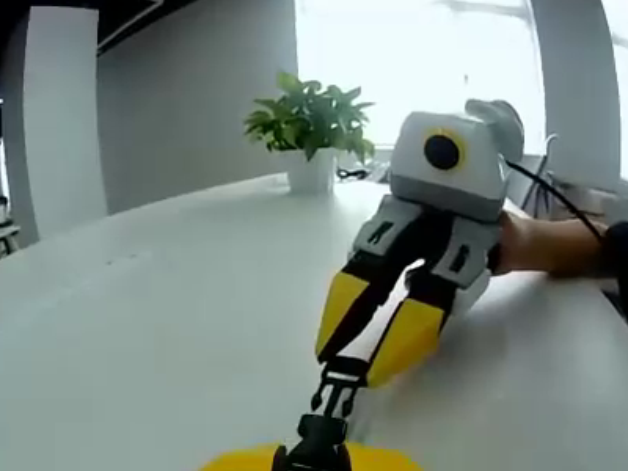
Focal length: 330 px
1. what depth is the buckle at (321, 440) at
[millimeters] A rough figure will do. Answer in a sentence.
In camera coordinates, the buckle at (321, 440) has a depth of 113 mm.
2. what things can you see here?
a white table, a potted plant, a hand-held gripper, a black buckle, windows
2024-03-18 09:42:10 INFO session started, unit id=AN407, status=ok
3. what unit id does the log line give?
AN407
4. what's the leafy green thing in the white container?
it's a potted plant.
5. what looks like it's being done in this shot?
two grippers seem to be joining or separating the two halves of a clip.
